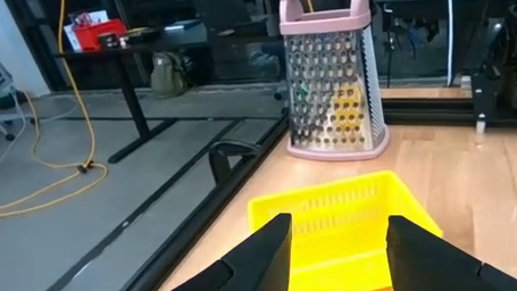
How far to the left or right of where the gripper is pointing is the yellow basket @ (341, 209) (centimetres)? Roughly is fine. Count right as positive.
+3
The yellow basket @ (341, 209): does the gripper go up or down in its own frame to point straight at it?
down
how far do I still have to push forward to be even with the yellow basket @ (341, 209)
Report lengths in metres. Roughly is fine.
0.25
